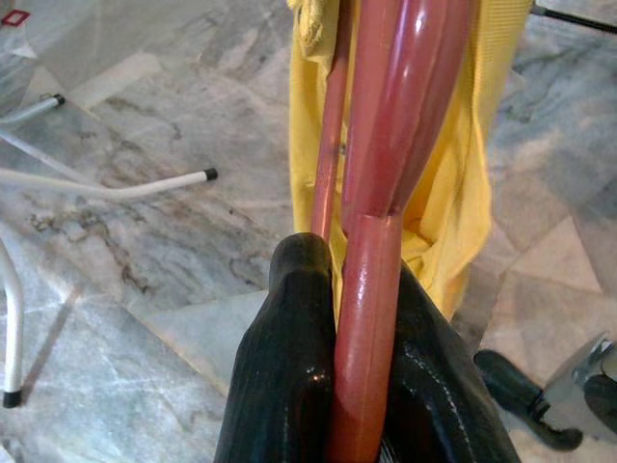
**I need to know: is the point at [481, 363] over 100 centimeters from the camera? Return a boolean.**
False

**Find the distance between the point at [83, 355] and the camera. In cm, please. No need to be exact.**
76

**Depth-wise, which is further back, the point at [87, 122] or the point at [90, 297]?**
point at [87, 122]

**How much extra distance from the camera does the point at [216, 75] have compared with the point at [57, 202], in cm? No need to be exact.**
15

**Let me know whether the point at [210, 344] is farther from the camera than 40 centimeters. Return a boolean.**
True

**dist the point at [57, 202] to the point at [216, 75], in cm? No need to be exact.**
52

